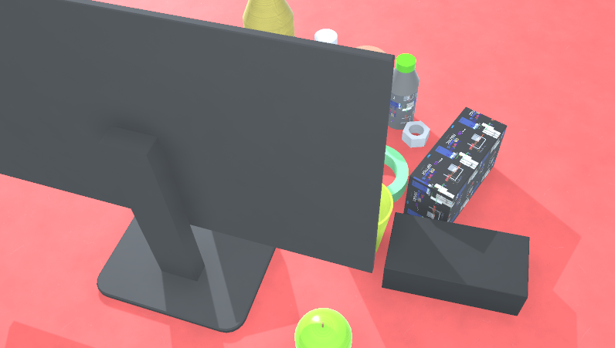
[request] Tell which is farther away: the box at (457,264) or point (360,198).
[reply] The box at (457,264).
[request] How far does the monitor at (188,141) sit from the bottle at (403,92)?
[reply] 41.9 cm.
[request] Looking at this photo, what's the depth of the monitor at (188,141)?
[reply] 58.7 cm.
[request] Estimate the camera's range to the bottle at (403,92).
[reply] 89.5 cm.
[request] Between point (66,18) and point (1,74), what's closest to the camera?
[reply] Point (66,18).
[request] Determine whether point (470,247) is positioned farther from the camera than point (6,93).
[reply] Yes.
